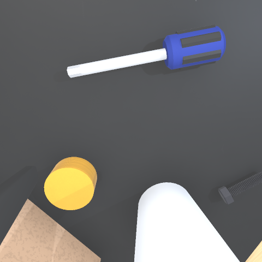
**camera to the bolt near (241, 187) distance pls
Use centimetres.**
The camera is 20.1 cm from the bolt near (241, 187).

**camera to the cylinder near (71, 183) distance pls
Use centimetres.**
The camera is 18.1 cm from the cylinder near (71, 183).

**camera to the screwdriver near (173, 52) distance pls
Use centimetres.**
The camera is 14.8 cm from the screwdriver near (173, 52).

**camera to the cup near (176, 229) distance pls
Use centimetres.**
The camera is 13.8 cm from the cup near (176, 229).

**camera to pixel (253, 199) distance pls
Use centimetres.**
The camera is 21.9 cm from pixel (253, 199).

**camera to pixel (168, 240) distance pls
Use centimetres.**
The camera is 13.1 cm from pixel (168, 240).

